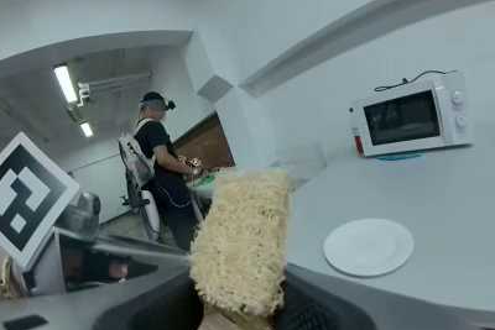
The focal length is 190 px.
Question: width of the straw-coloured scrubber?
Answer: about 5.1cm

